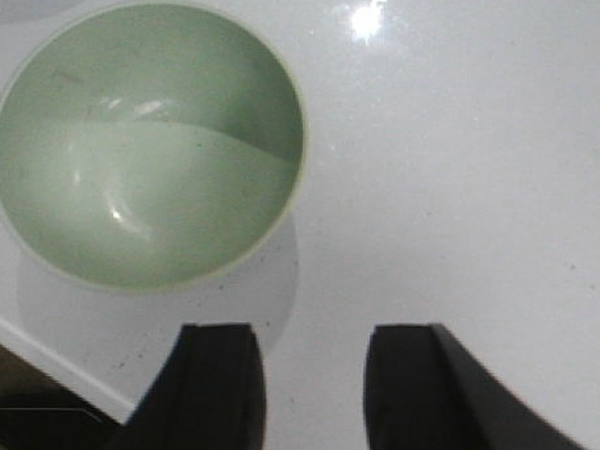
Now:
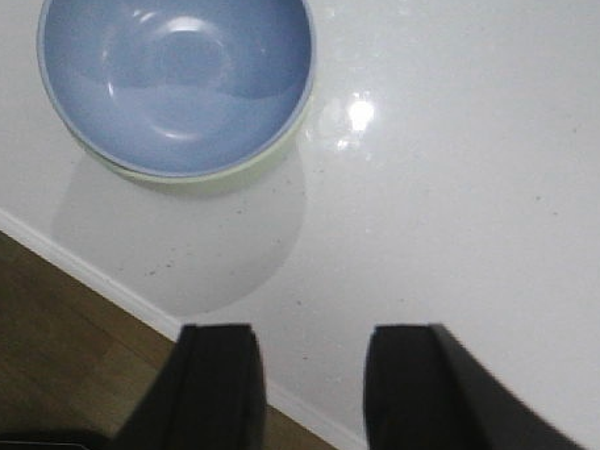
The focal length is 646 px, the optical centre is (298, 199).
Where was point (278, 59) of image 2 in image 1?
[263, 108]
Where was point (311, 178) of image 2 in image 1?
[304, 243]
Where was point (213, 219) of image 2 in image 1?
[191, 296]
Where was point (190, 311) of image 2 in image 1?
hidden
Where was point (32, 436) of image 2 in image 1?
[36, 397]
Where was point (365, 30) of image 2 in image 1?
[369, 49]
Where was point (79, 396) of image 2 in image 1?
hidden
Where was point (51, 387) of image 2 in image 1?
hidden
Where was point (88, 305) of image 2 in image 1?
hidden
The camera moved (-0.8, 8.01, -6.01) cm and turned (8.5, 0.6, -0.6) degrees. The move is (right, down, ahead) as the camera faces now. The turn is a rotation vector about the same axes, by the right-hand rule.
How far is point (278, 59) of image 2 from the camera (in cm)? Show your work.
In image 1: (263, 108)
Lens distortion: small
Corrected for the turn = (263, 108) rotated by (-8.5, -0.6, 0.6) degrees = (257, 204)
Disparity in y = 204 - 59 = 145 px
Pixels from centre = 204 - 199 = 5 px
Depth = (focal length * move down - pixels from centre * move ahead) / disparity = (646 * 8.01 - 5 * (-6.01)) / 145 = (5174.46 - (-30.05)) / 145 = 5204.51 / 145 = 35.9 cm
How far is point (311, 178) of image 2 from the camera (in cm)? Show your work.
In image 1: (304, 243)
Lens distortion: small
Corrected for the turn = (304, 243) rotated by (-8.5, -0.6, 0.6) degrees = (296, 341)
Disparity in y = 341 - 178 = 163 px
Pixels from centre = 341 - 199 = 142 px
Depth = (focal length * move down - pixels from centre * move ahead) / disparity = (646 * 8.01 - 142 * (-6.01)) / 163 = (5174.46 - (-853.42)) / 163 = 6027.88 / 163 = 37.0 cm
